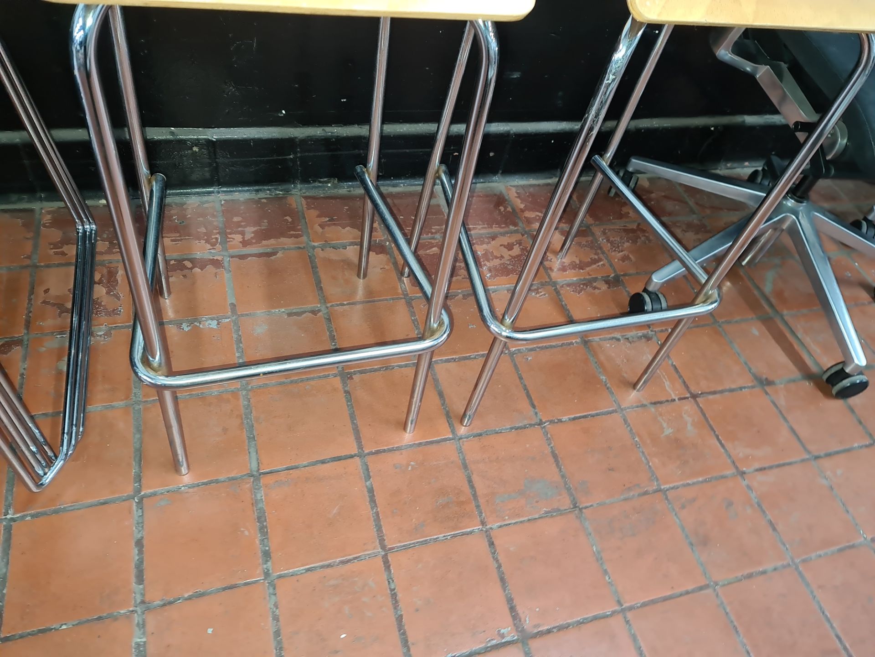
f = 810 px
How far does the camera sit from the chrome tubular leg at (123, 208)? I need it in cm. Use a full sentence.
The distance between the lens and the chrome tubular leg at (123, 208) is 88.1 cm.
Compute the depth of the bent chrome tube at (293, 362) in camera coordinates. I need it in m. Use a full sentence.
Looking through the camera, the bent chrome tube at (293, 362) is about 1.083 m away.
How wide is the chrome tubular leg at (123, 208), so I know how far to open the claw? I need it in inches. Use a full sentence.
The chrome tubular leg at (123, 208) has a width of 0.9 in.
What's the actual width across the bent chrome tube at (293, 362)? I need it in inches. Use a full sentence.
The true width of the bent chrome tube at (293, 362) is 16.0 in.
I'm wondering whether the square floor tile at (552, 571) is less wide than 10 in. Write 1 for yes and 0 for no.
1
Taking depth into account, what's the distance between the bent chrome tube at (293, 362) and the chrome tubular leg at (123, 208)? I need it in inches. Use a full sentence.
Measured point to point, the bent chrome tube at (293, 362) and the chrome tubular leg at (123, 208) are 12.1 in apart.
